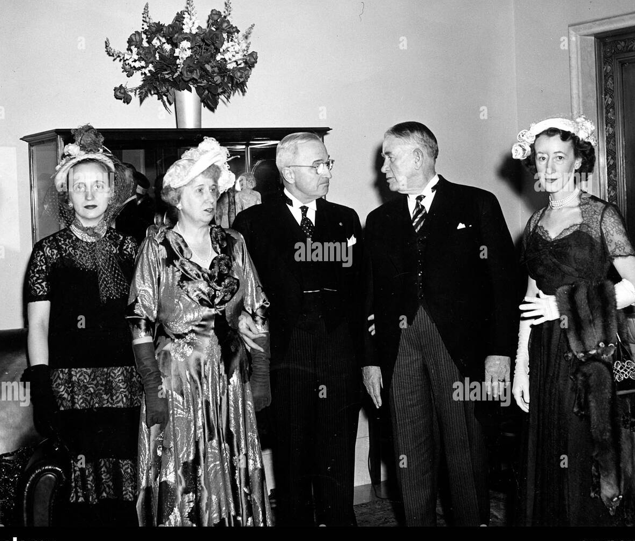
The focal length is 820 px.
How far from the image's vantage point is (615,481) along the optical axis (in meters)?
3.07

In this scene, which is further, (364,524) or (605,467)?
(364,524)

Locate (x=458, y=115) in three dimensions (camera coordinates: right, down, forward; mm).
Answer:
(907, -995, 5260)

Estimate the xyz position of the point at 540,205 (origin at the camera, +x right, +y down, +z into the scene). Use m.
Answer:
(1.46, -0.43, 5.36)

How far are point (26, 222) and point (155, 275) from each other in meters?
1.27

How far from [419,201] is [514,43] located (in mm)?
2518

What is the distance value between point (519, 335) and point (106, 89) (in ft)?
7.92

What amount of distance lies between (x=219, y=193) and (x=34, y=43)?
1.53 metres

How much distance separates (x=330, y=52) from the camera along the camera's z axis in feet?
15.8

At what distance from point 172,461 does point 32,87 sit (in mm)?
2071

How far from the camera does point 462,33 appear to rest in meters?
5.25

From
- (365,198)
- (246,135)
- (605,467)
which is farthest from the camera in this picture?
(365,198)

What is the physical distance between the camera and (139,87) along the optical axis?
4.21 meters

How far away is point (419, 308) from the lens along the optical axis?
330 cm

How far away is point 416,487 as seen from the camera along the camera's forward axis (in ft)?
10.9

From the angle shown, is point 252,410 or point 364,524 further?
point 364,524

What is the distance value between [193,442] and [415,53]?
3.02 metres

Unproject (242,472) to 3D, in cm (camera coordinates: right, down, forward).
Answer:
(-29, 79, 320)

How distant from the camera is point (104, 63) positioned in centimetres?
419

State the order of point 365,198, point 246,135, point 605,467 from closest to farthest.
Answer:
point 605,467
point 246,135
point 365,198

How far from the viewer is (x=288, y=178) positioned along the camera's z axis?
3546 mm

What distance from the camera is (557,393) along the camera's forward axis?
125 inches

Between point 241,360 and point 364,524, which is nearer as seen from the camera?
point 241,360
